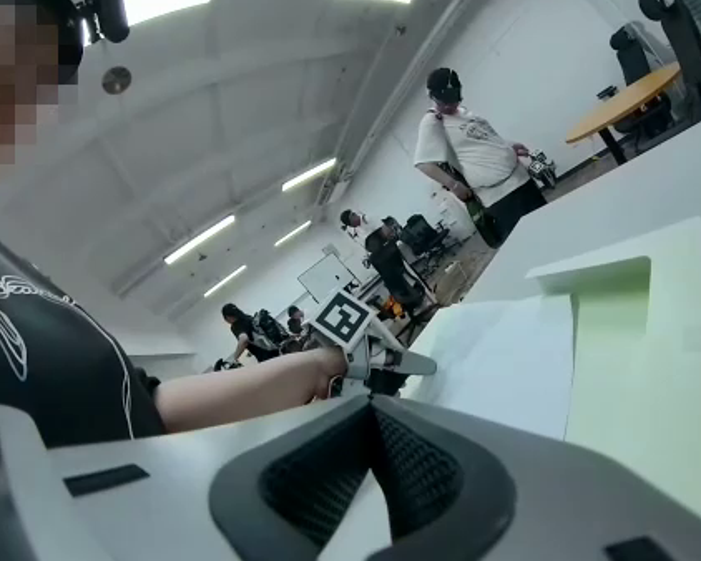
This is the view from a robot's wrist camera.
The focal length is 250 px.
Seen from the camera, the point at (289,136) lies at a depth of 14.1 ft.
Judging by eye, the point at (274,279) is 20.2 ft from the camera.
From the viewpoint of this photo, the point at (258,196) is 16.3 ft away.
The actual distance between the point at (235,204) and the point at (274,279) is close to 6.8 ft.
The point at (328,198) appears at a camera distance of 19.9 ft.
